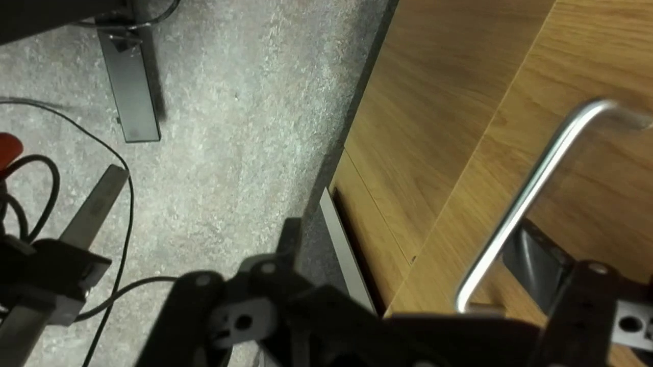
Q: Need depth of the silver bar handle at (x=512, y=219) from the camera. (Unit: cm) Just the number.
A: 15.0
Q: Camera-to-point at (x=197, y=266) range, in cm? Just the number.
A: 105.2
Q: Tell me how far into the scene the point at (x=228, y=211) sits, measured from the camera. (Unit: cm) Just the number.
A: 98.6
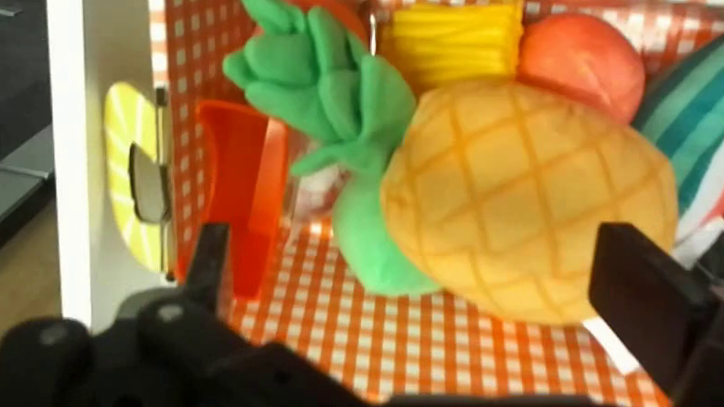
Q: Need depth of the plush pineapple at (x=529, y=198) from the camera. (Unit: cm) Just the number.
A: 22.5
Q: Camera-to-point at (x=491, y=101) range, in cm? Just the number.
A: 23.6
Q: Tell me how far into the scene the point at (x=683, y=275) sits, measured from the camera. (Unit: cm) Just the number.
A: 13.8
